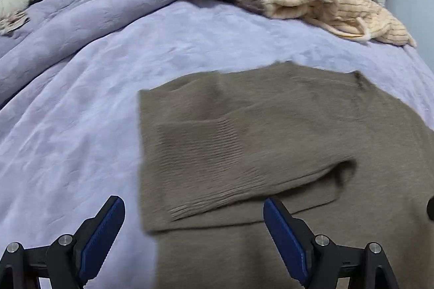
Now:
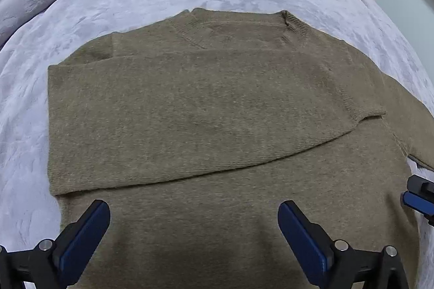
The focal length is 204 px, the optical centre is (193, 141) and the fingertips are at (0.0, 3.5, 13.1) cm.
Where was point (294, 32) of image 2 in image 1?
[365, 92]
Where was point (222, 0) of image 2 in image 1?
[306, 56]
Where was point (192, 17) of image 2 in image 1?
[284, 69]
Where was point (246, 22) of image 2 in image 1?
[329, 81]
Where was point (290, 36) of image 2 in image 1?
[362, 96]
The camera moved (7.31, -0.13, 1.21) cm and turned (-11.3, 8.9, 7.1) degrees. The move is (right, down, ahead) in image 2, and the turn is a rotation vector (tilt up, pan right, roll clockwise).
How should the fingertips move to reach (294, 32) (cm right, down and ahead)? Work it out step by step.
In image 1: (365, 92)
Lens distortion: too large to triangulate
Estimated depth ≈ 22.2 cm
Right of the camera ≈ 13.5 cm
Down from the camera ≈ -14.7 cm
From the fingertips = (right, down, depth) - fingertips = (13.5, -14.7, 22.2) - (0.0, 3.5, 13.1) = (13.5, -18.2, 9.1) cm
Between the fingers? no
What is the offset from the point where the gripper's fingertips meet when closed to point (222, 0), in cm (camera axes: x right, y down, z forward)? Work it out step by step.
In image 1: (306, 56)
Lens distortion: too large to triangulate
Estimated depth ≈ 24.3 cm
Right of the camera ≈ 4.3 cm
Down from the camera ≈ -20.5 cm
From the fingertips = (right, down, depth) - fingertips = (4.3, -20.5, 24.3) - (0.0, 3.5, 13.1) = (4.3, -24.0, 11.2) cm
Between the fingers? no
